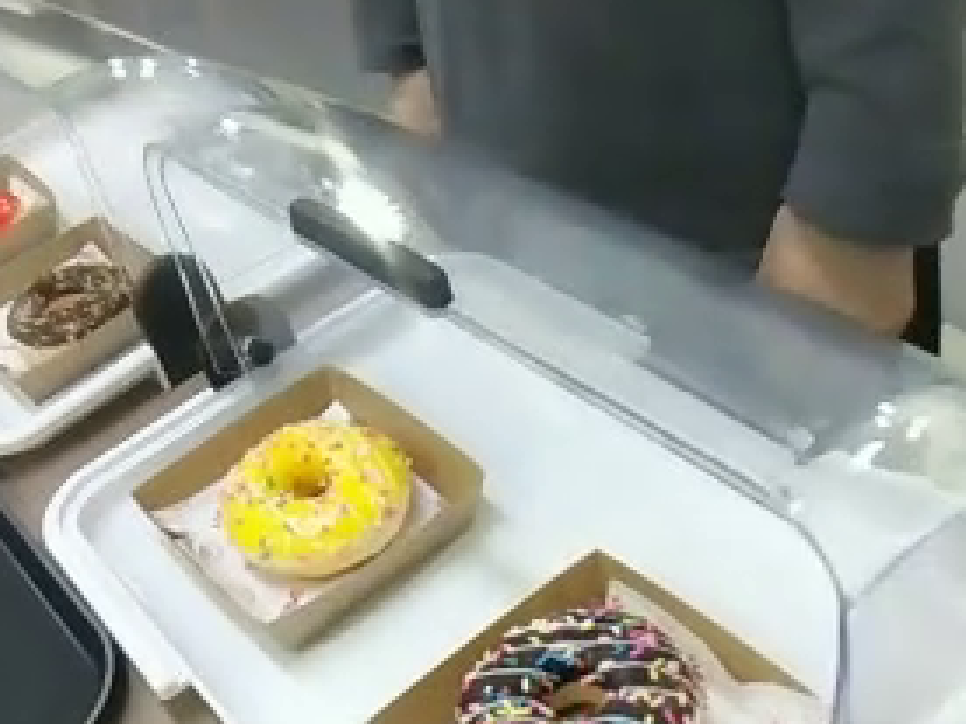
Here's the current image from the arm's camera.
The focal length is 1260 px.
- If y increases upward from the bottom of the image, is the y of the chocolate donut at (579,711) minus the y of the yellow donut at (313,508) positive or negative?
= negative
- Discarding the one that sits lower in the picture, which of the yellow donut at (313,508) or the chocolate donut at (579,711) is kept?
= the yellow donut
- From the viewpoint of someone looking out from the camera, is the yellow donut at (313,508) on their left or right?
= left
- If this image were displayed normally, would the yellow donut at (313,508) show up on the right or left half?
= left
